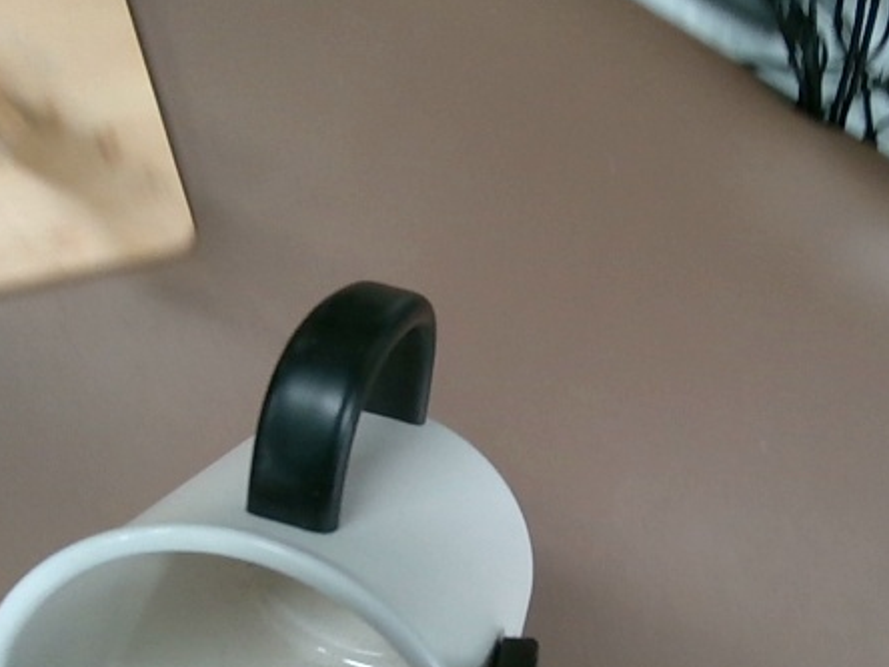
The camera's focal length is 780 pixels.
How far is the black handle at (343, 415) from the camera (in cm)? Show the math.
Actual size ≈ 4.6 cm
Opposite edges: (315, 529), (376, 284)
Size in the image = √((376 − 315)² + (529 − 284)²) = 252 px
Distance from the camera = focal length × actual size / size in the image = 780 × 4.6 / 252 = 14.2 cm
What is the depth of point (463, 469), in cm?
18.0
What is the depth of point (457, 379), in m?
0.472
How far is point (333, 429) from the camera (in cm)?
12.8
